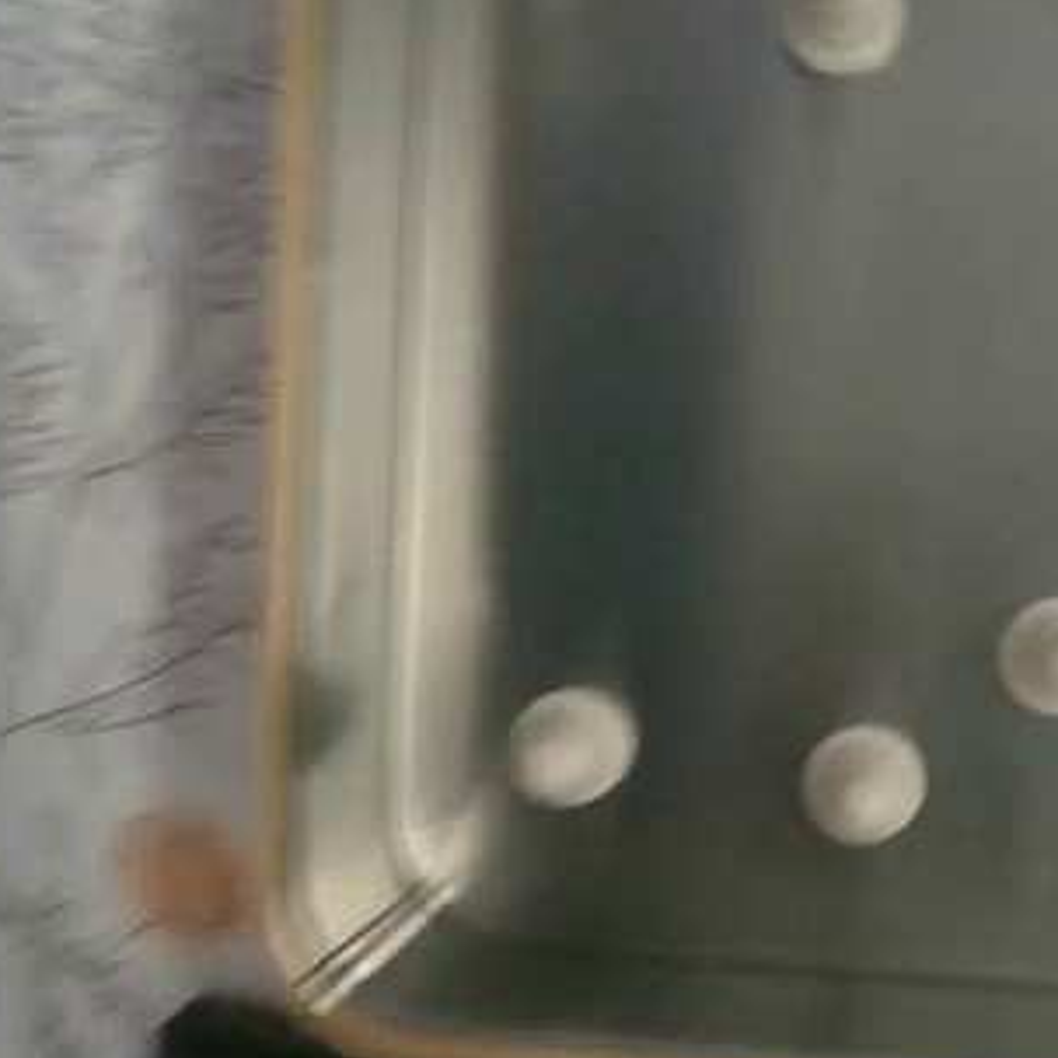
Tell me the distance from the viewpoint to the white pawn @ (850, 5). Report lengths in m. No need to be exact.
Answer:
From the viewpoint of this photo, the white pawn @ (850, 5) is 0.19 m away.
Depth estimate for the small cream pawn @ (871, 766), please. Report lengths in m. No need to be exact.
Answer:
The camera sees the small cream pawn @ (871, 766) at a depth of 0.21 m.
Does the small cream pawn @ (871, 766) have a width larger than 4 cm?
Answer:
no
